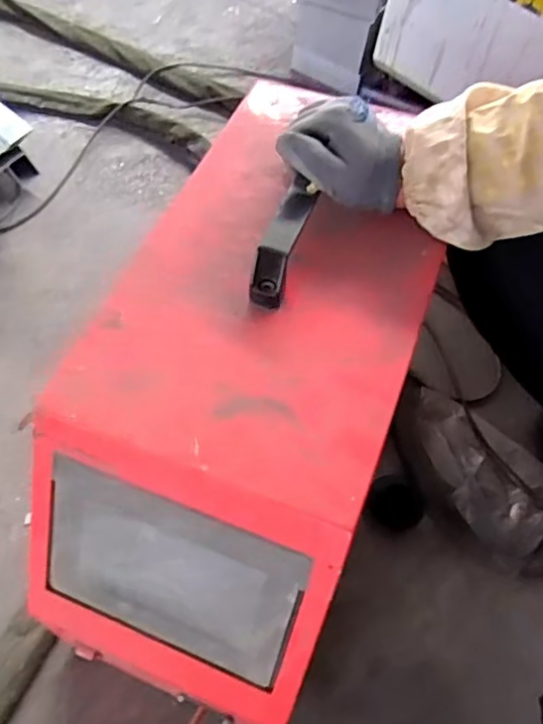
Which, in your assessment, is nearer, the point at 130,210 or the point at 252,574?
the point at 252,574

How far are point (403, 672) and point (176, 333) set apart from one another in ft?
1.62

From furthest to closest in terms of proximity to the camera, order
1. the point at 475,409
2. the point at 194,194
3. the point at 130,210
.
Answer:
the point at 130,210 > the point at 475,409 > the point at 194,194

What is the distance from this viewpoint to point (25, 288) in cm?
94.6

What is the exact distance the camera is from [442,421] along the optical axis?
897mm

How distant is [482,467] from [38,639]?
58.8 cm

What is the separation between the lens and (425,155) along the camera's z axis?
1.664 feet

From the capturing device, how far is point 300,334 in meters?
0.51

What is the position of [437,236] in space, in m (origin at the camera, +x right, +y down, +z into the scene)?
(0.143, -0.109, 0.558)

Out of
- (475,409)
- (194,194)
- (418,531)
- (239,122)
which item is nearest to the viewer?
(194,194)

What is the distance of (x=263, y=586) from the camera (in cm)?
46.5

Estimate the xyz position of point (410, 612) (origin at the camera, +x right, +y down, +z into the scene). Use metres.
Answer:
(0.164, 0.296, 0.769)

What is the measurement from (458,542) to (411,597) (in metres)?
0.10

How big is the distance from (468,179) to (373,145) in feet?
0.27

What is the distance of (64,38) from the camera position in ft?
4.31

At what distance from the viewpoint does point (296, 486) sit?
0.44 m

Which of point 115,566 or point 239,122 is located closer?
point 115,566

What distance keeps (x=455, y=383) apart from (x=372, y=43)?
670 millimetres

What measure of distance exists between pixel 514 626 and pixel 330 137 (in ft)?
1.97

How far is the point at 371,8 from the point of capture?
114.4 cm

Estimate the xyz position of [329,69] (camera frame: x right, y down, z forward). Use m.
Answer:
(0.111, -0.567, 1.228)

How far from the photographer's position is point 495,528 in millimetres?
829

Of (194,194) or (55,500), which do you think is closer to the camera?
(55,500)
